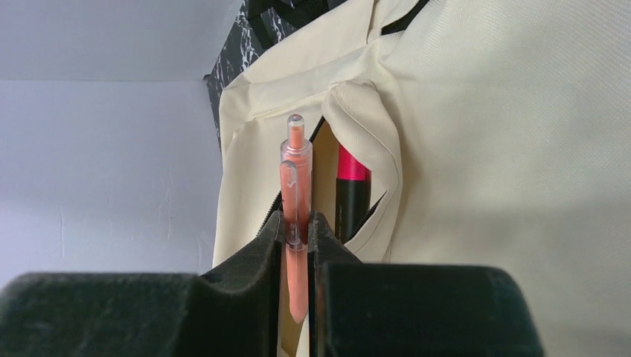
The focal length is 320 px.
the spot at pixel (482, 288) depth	0.033 m
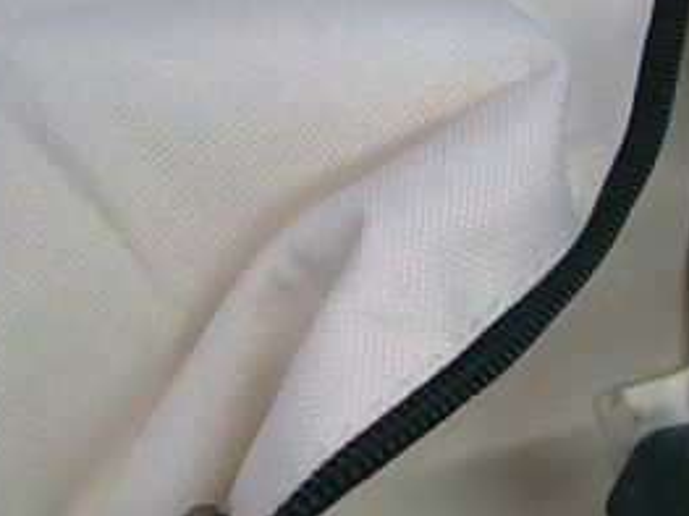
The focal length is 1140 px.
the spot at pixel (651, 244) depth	0.204 m
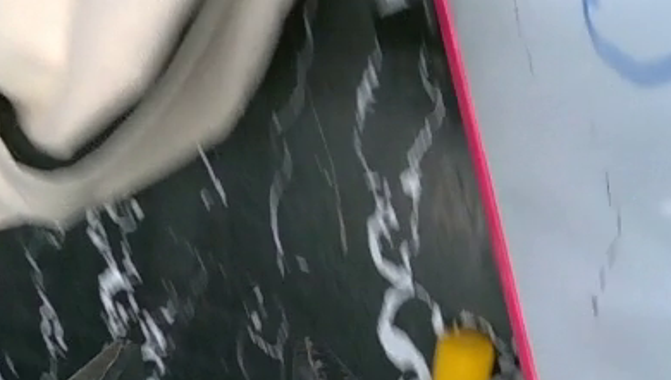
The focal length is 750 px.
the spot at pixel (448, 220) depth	0.291 m
